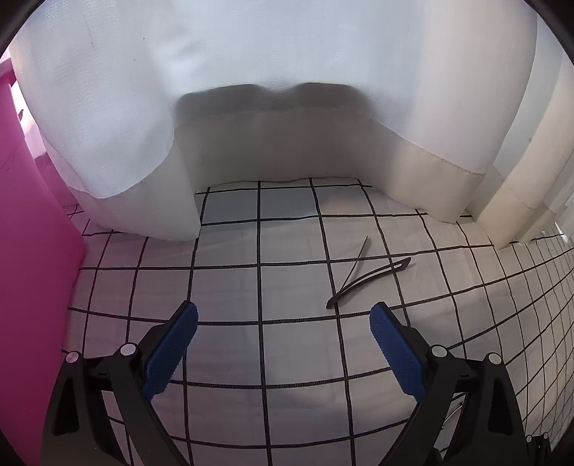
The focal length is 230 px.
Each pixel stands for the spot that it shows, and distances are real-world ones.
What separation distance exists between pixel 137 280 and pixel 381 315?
0.525 ft

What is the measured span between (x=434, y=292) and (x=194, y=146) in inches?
8.52

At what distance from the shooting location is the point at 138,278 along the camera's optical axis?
5.43 inches

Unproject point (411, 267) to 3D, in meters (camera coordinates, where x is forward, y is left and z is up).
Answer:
(0.149, -0.093, -0.025)

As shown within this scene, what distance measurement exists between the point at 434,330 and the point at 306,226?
12.2 centimetres

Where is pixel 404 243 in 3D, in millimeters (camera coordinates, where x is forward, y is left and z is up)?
(161, -92, -7)

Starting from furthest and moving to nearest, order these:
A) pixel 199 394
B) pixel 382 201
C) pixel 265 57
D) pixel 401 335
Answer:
1. pixel 382 201
2. pixel 265 57
3. pixel 199 394
4. pixel 401 335

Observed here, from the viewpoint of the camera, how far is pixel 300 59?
121 millimetres

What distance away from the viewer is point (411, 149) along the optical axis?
13.4cm

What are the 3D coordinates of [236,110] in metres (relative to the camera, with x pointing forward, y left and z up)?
(0.146, 0.037, 0.090)

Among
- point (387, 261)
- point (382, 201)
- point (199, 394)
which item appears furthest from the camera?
point (382, 201)

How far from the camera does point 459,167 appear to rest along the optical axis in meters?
0.117

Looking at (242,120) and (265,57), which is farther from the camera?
(242,120)

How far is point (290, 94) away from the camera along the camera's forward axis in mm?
140

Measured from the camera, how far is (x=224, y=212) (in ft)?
0.578

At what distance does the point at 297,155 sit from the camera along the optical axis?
181mm

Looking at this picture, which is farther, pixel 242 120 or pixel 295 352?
pixel 242 120

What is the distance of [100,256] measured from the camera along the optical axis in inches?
5.79

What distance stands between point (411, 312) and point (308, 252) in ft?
0.276

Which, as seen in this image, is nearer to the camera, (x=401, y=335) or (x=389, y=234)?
(x=401, y=335)

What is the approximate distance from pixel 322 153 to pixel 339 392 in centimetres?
17.6

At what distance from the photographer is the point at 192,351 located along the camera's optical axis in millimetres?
113

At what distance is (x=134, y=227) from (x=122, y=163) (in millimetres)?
69
